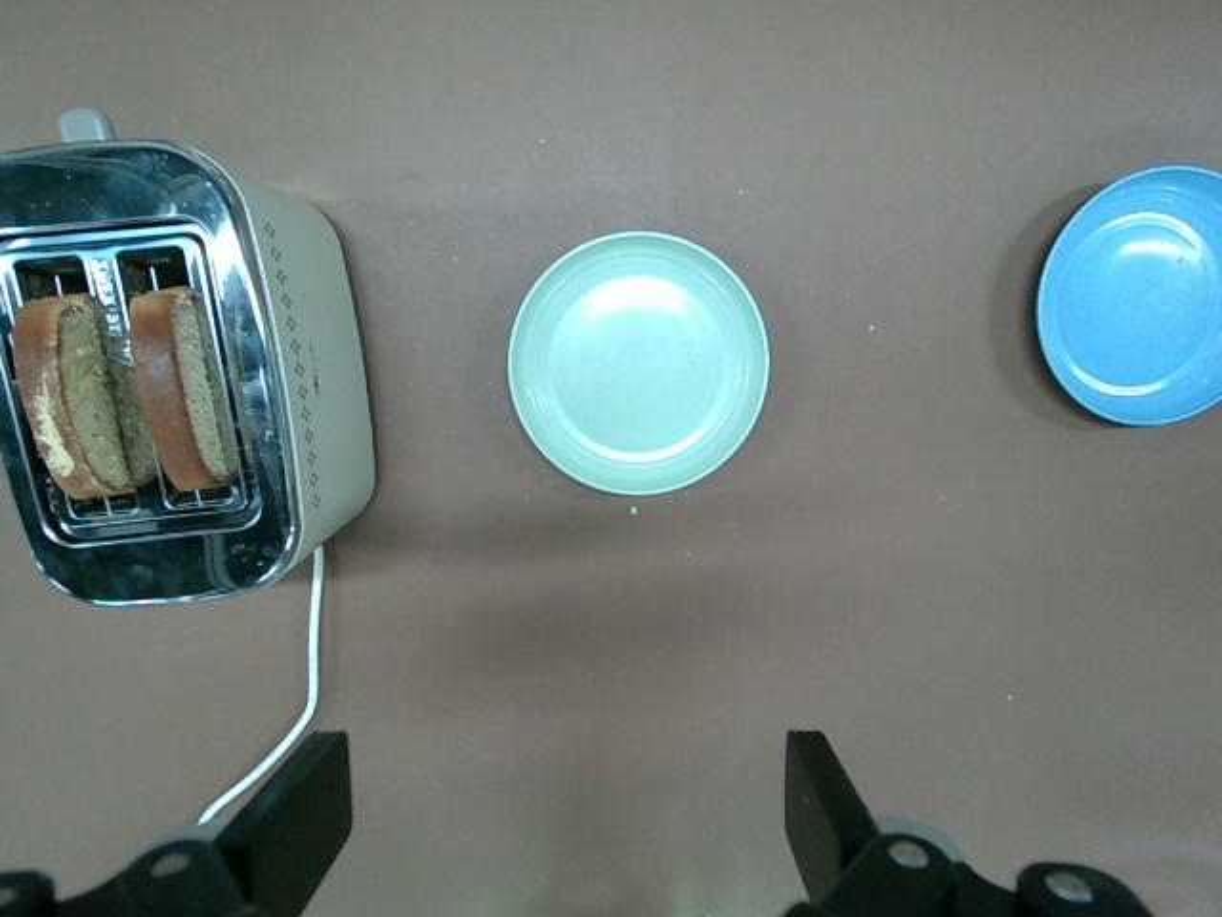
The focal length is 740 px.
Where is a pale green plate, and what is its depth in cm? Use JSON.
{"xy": [640, 363], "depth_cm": 58.0}
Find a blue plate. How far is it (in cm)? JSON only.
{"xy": [1137, 295], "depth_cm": 58.5}
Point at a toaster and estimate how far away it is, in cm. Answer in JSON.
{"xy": [316, 383], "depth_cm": 45.6}
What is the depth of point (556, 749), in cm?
64.2
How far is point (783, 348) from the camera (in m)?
0.590
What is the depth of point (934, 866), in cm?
10.1
